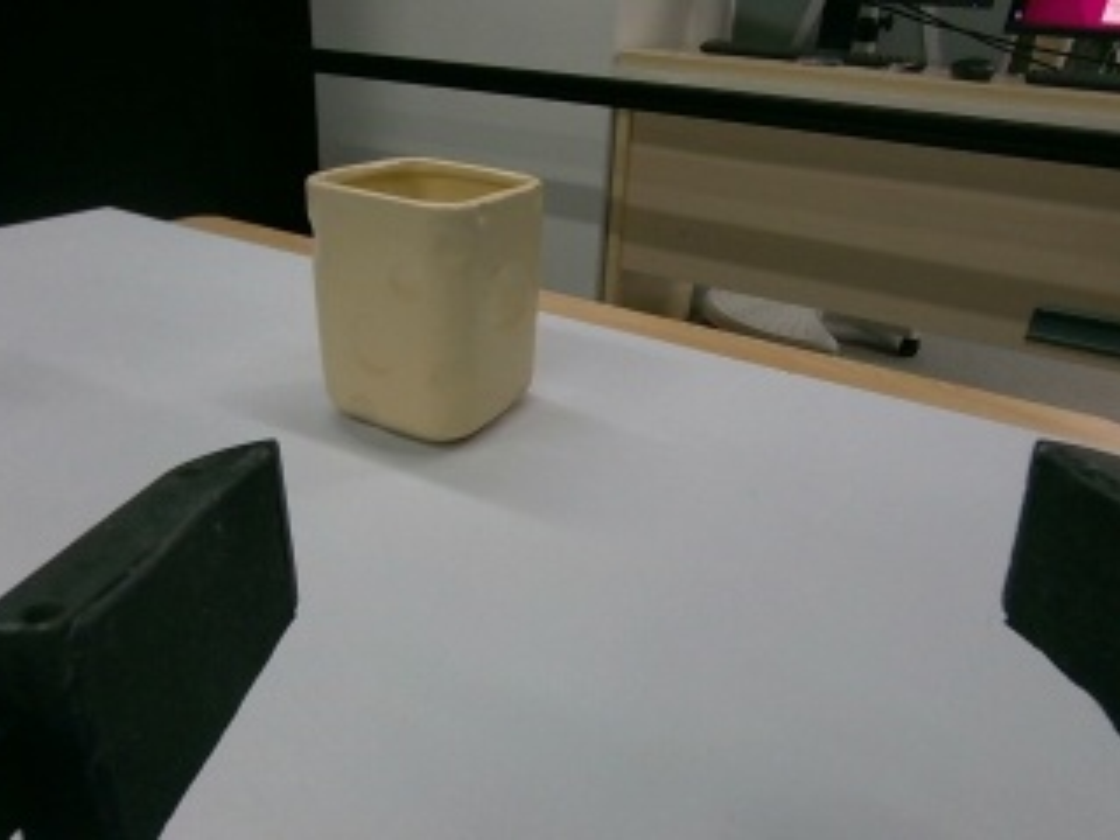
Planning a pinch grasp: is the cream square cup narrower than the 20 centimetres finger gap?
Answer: Yes
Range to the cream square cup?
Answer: About 28.8 centimetres
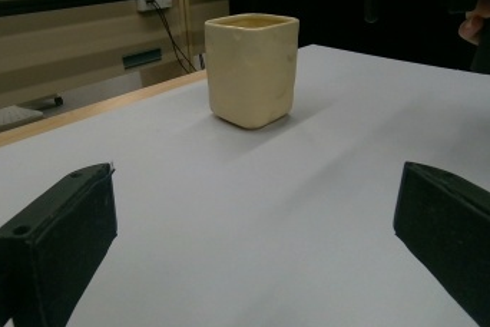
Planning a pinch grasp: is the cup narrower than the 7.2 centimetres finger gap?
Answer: No
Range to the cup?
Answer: About 29.3 centimetres
